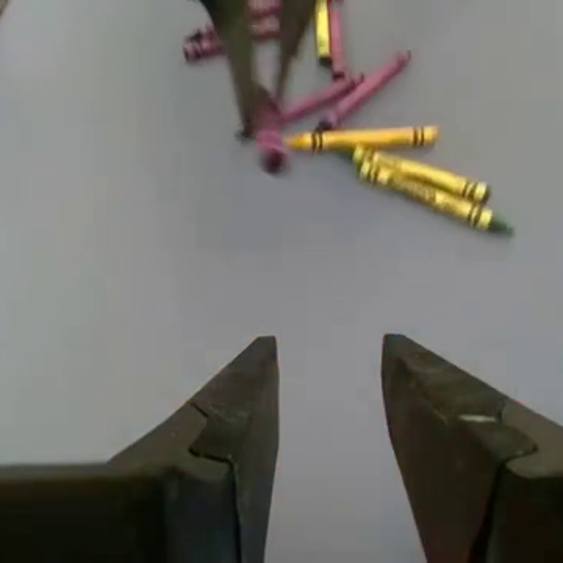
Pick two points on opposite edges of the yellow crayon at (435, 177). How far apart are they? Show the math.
Real size ≈ 8.0 cm
Endpoints: (354, 151), (489, 195)
Apparent size = √((489 − 354)² + (195 − 151)²) = 142 px
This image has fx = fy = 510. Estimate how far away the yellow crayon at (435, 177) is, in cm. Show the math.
Distance = focal length × real size ÷ apparent size = 510 × 8.0 ÷ 142 = 28.7 cm
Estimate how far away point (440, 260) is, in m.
0.272
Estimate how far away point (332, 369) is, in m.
0.249
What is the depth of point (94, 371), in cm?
25.7
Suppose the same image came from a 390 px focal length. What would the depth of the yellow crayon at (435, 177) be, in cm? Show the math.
Distance = focal length × real size ÷ apparent size = 390 × 8.0 ÷ 142 = 22.0 cm
